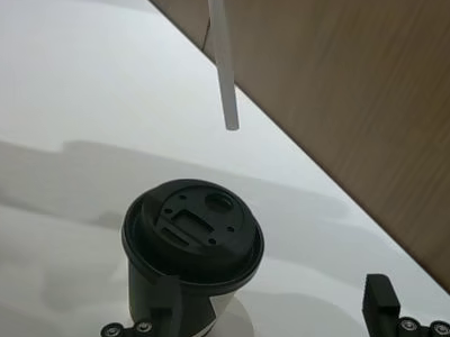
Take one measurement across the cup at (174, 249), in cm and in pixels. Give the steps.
Actual size ≈ 7.8 cm
Edge pixels: (127, 212), (232, 295)
Size in pixels = √((232 − 127)² + (295 − 212)²) = 134 px
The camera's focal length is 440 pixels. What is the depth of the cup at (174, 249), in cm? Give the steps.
Distance = focal length × actual size / size in pixels = 440 × 7.8 / 134 = 25.6 cm
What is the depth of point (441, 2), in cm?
38.8
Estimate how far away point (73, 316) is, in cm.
31.0
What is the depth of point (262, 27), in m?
0.58
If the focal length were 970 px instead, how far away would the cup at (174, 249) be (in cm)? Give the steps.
Distance = focal length × actual size / size in pixels = 970 × 7.8 / 134 = 56.5 cm
